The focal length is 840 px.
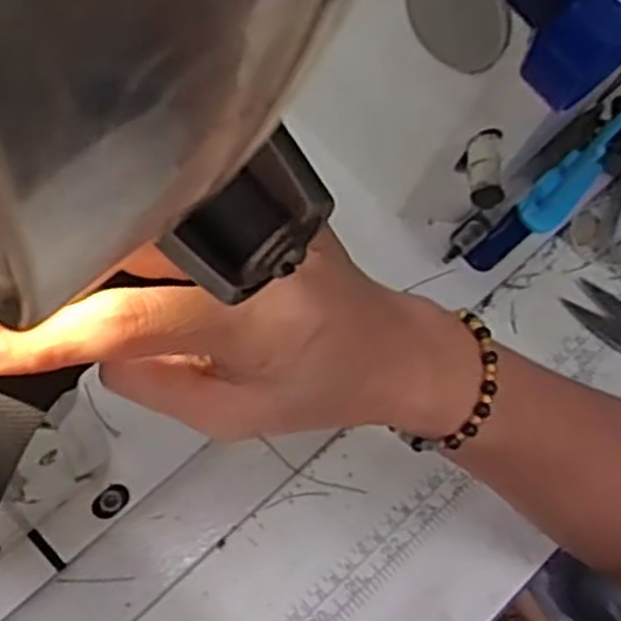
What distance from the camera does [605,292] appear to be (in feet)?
1.602

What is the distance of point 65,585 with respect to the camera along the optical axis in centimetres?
36.2

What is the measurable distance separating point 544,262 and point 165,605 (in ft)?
0.926

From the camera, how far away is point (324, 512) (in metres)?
0.405

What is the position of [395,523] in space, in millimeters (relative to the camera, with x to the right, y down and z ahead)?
(42, 104, 405)

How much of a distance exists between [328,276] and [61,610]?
9.04 inches

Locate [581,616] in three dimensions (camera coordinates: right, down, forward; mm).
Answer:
(234, 264, 721)

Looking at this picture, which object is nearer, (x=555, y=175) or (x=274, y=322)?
(x=274, y=322)

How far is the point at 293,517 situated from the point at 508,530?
0.108m

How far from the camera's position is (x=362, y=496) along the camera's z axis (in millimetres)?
411

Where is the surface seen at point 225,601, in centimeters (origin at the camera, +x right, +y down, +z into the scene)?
(-3.9, 13.5, 37.7)

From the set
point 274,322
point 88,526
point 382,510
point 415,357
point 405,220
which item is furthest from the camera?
point 405,220

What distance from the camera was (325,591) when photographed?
1.269 feet

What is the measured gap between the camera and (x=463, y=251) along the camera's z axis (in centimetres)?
47.0

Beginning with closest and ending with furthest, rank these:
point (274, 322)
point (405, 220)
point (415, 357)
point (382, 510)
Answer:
point (274, 322) → point (415, 357) → point (382, 510) → point (405, 220)

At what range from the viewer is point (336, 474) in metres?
0.415

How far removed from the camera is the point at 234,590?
1.248 ft

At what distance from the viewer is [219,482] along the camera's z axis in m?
0.398

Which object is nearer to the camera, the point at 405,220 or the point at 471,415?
the point at 471,415

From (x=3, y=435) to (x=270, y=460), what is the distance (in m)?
0.218

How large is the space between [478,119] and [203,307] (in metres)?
0.234

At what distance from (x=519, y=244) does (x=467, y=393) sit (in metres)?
0.232

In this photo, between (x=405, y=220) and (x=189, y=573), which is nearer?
(x=189, y=573)
